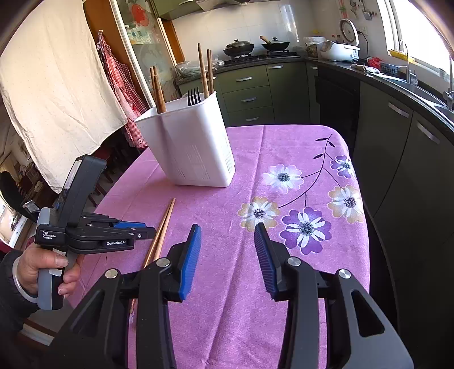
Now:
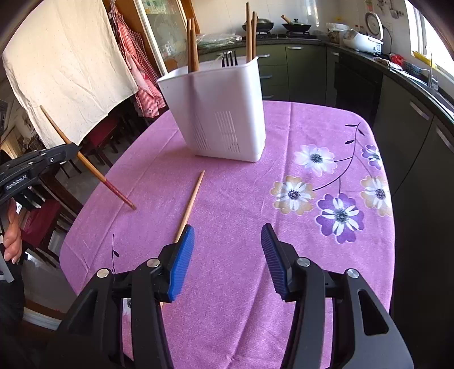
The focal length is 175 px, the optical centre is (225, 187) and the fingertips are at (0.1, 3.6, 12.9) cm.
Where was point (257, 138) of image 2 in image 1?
[223, 166]
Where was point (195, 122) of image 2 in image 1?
[170, 156]
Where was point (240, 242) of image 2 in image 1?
[210, 259]
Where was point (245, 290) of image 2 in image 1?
[214, 301]
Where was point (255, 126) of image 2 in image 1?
[219, 156]
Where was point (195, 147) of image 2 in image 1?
[173, 178]
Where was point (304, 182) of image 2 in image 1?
[270, 201]
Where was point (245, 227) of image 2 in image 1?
[215, 246]
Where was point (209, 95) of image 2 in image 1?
[176, 132]
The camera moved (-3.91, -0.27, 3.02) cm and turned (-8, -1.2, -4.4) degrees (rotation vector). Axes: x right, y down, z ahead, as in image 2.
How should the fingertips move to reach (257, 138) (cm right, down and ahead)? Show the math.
Same point in image 1: (223, 166)
Lens distortion: small
Without the rotation = (223, 166) rotated by (8, 1.2, 4.4) degrees = (229, 141)
Shift in x = 229 - 257 = -28 px
Pixels from centre = 229 - 225 = 4 px
Depth = (focal length * move right - pixels from centre * move ahead) / shift = (175 * (-3.91) - 4 * 3.02) / (-28) = (-684.25 - 12.08) / (-28) = -696.33 / (-28) = 24.9 cm
Right of the camera ≈ 4.7 cm
Down from the camera ≈ -7.1 cm
Offset = (right, down, depth) - fingertips = (4.7, -7.1, 24.9) - (0.1, 3.6, 12.9) = (4.6, -10.7, 12.0) cm
Between the fingers? no
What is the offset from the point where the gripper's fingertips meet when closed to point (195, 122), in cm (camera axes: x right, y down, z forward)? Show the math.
Same point in image 1: (170, 156)
Lens distortion: too large to triangulate
Depth ≈ 25.0 cm
Right of the camera ≈ -4.5 cm
Down from the camera ≈ -9.8 cm
Offset = (right, down, depth) - fingertips = (-4.5, -9.8, 25.0) - (0.1, 3.6, 12.9) = (-4.6, -13.4, 12.1) cm
Between the fingers? no
